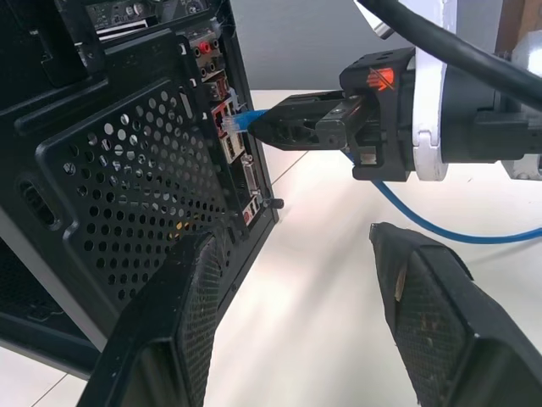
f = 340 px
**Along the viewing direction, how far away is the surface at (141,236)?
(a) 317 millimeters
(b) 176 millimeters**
(b)

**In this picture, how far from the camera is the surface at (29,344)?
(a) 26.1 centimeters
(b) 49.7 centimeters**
(a)

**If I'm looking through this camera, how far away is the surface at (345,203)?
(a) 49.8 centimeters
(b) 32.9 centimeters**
(b)

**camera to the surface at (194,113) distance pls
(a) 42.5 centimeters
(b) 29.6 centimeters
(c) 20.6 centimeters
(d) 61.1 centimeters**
(c)

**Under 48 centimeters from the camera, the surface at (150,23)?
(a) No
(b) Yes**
(b)

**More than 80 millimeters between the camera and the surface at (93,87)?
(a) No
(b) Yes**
(b)

